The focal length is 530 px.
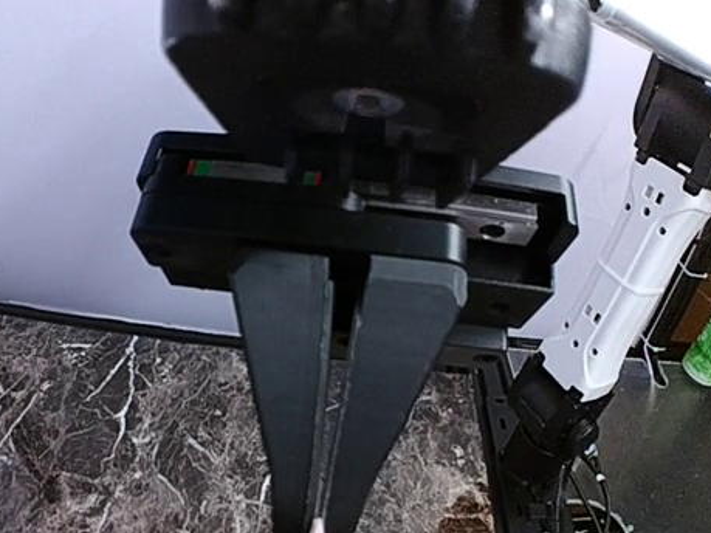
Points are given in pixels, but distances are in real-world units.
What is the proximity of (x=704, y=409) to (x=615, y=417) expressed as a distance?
0.166 meters

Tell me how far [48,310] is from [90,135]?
9.91 inches

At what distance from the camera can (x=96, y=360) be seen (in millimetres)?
557

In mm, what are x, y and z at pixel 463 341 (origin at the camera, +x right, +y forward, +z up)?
(31, 146, -21)

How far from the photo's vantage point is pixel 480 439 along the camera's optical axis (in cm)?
54.8

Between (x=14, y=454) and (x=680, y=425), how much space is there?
0.785 m

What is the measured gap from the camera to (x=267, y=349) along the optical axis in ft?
0.329

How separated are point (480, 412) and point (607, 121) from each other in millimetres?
363

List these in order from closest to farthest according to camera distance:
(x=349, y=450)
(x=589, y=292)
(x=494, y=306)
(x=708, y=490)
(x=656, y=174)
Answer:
(x=349, y=450) < (x=494, y=306) < (x=656, y=174) < (x=589, y=292) < (x=708, y=490)

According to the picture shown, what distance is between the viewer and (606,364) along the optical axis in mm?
387

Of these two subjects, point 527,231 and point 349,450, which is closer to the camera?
point 349,450

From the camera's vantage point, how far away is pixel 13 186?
0.576 metres

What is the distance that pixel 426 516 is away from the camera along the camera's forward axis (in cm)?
45.8

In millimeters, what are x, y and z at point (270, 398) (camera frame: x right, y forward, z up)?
(-16, 99, -25)

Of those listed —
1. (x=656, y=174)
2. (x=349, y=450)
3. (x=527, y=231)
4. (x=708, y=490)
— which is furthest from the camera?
(x=708, y=490)

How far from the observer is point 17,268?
0.638 meters

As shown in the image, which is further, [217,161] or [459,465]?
[459,465]

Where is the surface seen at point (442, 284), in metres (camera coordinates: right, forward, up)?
(0.017, 0.103, -0.003)

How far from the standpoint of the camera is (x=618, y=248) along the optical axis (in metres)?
0.369

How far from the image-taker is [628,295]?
36.5 centimetres

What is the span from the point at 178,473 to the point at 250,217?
430 mm

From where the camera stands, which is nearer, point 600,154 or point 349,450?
point 349,450

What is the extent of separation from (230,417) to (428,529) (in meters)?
0.231
